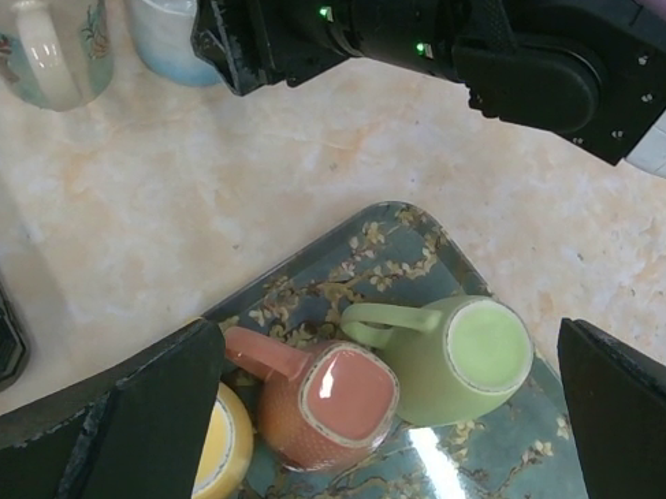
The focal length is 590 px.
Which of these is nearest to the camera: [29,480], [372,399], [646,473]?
[29,480]

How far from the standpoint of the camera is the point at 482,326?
337mm

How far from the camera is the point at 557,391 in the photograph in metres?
0.435

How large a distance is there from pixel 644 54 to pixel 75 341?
1.190 ft

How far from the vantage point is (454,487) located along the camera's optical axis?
0.405m

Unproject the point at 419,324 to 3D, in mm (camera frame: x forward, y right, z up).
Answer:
(345, 51, -44)

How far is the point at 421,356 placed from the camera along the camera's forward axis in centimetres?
34.7

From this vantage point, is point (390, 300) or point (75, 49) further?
point (390, 300)

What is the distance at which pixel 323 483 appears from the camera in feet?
1.277

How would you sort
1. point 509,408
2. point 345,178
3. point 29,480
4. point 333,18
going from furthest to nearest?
point 345,178 > point 509,408 > point 333,18 > point 29,480

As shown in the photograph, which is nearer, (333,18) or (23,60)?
(333,18)

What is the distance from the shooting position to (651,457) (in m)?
0.092

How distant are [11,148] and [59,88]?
0.121 metres

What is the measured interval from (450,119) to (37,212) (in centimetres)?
32.7

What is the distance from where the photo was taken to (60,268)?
41.0 cm

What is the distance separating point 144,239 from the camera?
16.76 inches

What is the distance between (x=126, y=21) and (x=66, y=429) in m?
0.460

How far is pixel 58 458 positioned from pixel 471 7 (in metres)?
0.197

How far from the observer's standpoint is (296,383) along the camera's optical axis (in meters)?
0.311

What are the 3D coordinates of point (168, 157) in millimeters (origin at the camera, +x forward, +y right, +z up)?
(449, -119, 67)

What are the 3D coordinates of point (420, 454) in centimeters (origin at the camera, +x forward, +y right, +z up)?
(40.7, 6.2, -14.4)

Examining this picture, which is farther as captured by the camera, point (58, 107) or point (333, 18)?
point (58, 107)

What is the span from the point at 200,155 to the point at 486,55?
0.949 ft
